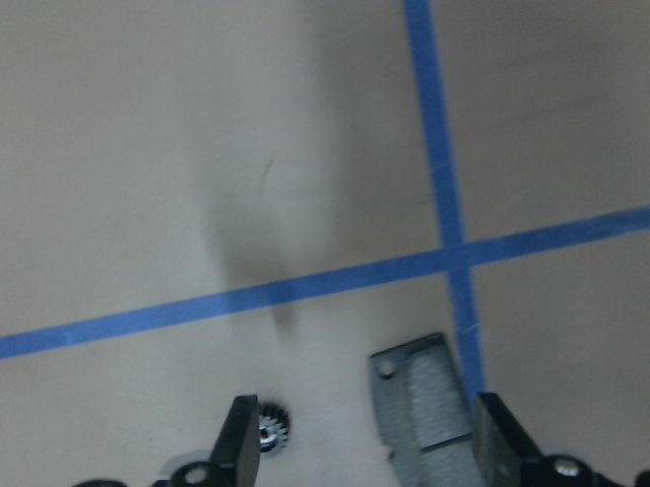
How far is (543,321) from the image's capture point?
7.95 inches

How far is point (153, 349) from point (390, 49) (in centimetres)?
16.0

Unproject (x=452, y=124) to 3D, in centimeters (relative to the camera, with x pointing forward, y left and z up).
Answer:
(18.8, -5.0, 4.8)

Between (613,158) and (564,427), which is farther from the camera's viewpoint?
(564,427)

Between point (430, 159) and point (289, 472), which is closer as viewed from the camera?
point (430, 159)

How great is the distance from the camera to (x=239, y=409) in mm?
140

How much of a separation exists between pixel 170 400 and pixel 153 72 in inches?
5.53

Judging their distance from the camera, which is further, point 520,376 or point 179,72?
point 520,376

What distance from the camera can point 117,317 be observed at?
205mm

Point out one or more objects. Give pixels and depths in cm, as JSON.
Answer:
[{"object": "small black toothed gear", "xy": [269, 424], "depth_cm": 20.8}]

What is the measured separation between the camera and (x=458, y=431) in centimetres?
20.1

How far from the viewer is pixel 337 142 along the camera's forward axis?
19.0 centimetres

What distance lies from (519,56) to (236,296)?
0.150 m

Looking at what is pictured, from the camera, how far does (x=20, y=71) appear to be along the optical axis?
187 mm

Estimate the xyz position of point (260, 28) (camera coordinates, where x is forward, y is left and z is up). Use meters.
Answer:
(0.182, 0.026, 0.084)

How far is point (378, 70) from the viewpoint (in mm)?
185

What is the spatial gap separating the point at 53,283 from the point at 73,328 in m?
0.021

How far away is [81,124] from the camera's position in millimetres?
190
